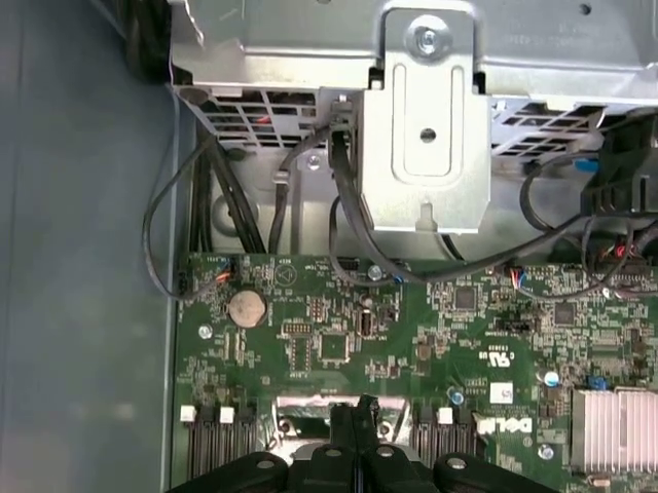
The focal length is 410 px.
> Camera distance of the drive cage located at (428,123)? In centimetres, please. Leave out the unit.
15.2
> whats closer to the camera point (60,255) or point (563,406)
point (60,255)
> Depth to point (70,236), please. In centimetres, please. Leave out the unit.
13.4
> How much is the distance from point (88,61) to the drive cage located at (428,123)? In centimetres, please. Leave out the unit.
12.4
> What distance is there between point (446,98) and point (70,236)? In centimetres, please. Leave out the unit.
14.2
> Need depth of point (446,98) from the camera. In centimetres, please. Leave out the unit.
15.2
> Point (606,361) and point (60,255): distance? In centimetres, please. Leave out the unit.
27.5
